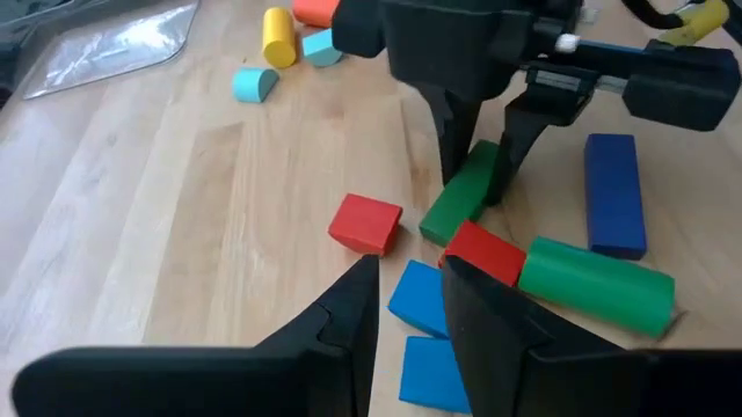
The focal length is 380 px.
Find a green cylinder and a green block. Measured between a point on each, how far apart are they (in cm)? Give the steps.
Green cylinder: at (594, 283), depth ≈ 17.3 cm
Green block: at (457, 207), depth ≈ 22.2 cm
Gap in the image plane ≈ 6.4 cm
Depth gap = 22.2 − 17.3 = 4.9 cm
Distance = √(gap in the image plane² + depth gap²) = √(6.4² + 4.9²) = 8.1 cm
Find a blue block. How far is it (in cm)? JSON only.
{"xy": [617, 235], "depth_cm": 19.2}
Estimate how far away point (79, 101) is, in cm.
42.2
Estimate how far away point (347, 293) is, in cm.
8.0
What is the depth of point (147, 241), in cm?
28.4
